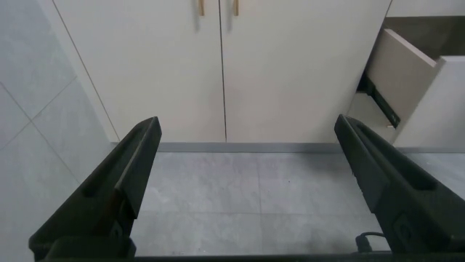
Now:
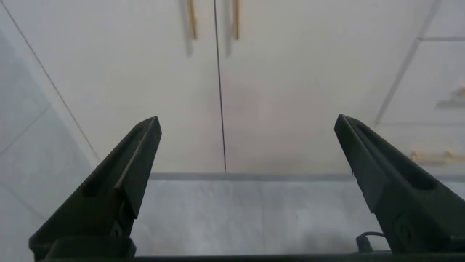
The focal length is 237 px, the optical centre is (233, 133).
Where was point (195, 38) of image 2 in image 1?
[202, 13]
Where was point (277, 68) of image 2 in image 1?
[269, 41]
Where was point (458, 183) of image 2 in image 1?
[433, 154]
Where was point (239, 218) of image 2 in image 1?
[238, 183]
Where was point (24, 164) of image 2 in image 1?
[57, 122]
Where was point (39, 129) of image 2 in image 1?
[68, 95]
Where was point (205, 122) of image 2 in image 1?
[209, 92]
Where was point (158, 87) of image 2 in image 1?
[170, 59]
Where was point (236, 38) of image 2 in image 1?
[236, 14]
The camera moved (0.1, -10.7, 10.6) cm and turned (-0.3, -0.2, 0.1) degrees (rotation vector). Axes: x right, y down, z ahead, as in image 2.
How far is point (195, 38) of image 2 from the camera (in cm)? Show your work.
Match in image 1: (202, 13)
Lens distortion: small
Corrected for the turn = (202, 13) rotated by (0.3, 0.2, -0.1) degrees = (203, 12)
Parallax in y = 12 − 38 = -26 px
Pixels from centre = 12 − 133 = -121 px
Depth = (focal length × move down − pixels from centre × move ahead) ÷ parallax = (237 × (-10.7) − (-121) × 10.6) ÷ (-26) = (-2535.9 − (-1282.6)) ÷ (-26) = -1253.3 ÷ (-26) = 48.2 cm
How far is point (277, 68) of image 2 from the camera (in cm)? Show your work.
Match in image 1: (269, 41)
Lens distortion: small
Corrected for the turn = (269, 41) rotated by (0.3, 0.2, -0.1) degrees = (270, 39)
Parallax in y = 39 − 68 = -29 px
Pixels from centre = 39 − 133 = -94 px
Depth = (focal length × move down − pixels from centre × move ahead) ÷ parallax = (237 × (-10.7) − (-94) × 10.6) ÷ (-29) = (-2535.9 − (-996.4)) ÷ (-29) = -1539.5 ÷ (-29) = 53.1 cm
